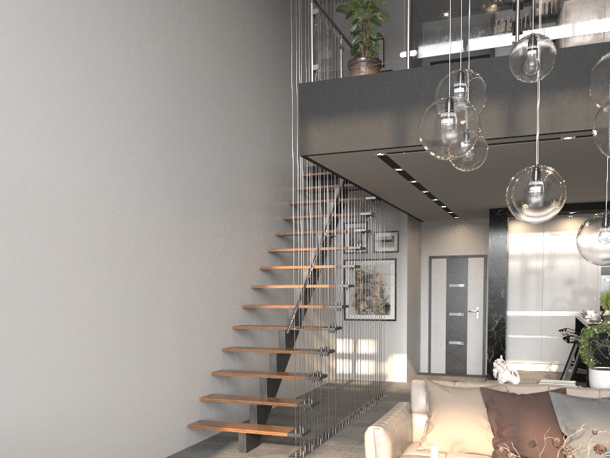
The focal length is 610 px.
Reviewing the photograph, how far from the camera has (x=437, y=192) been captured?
7500 millimetres

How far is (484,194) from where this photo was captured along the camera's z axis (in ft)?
25.2

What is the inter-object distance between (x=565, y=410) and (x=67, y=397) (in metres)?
3.41

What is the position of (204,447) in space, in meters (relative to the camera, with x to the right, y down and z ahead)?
(-0.97, 2.07, 5.56)

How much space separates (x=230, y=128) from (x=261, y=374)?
268cm

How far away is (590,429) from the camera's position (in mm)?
3641

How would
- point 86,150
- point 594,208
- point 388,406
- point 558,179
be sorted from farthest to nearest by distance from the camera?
1. point 594,208
2. point 388,406
3. point 86,150
4. point 558,179

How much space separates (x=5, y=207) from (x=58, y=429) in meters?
1.53

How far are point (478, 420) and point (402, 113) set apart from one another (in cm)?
251

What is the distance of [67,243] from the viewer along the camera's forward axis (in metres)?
4.36

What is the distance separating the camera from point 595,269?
8769 mm

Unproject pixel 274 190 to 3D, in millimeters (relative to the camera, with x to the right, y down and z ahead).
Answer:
(-383, -466, 7836)

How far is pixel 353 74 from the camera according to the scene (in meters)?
5.66

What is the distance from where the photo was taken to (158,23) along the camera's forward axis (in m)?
5.68

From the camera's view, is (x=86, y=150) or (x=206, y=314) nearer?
(x=86, y=150)

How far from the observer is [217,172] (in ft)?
21.3

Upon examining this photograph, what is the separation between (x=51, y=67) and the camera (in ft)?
14.4

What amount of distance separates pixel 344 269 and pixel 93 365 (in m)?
5.93

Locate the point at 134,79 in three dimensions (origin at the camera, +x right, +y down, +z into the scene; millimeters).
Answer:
(-1391, -1192, 5281)

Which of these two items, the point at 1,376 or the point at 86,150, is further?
the point at 86,150

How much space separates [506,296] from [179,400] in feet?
17.5

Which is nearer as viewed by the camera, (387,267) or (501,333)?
(501,333)

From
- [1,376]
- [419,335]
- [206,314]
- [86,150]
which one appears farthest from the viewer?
[419,335]
